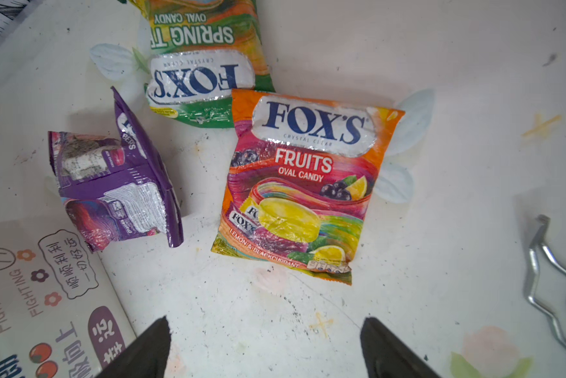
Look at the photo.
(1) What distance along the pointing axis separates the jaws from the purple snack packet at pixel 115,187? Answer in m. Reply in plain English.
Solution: Along the gripper's pointing direction, the purple snack packet at pixel 115,187 lies ahead of the fingertips by 0.126 m.
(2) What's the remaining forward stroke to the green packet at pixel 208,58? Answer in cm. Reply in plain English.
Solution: The axial distance from the jaws to the green packet at pixel 208,58 is 13.1 cm.
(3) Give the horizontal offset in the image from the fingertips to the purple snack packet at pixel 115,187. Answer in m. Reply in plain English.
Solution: The lateral shift required before the jaws line up with the purple snack packet at pixel 115,187 is 0.136 m to the left.
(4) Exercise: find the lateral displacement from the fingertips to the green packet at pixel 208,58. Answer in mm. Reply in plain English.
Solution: Lining my fingers up with the green packet at pixel 208,58 takes a sideways move of 41 mm to the left.
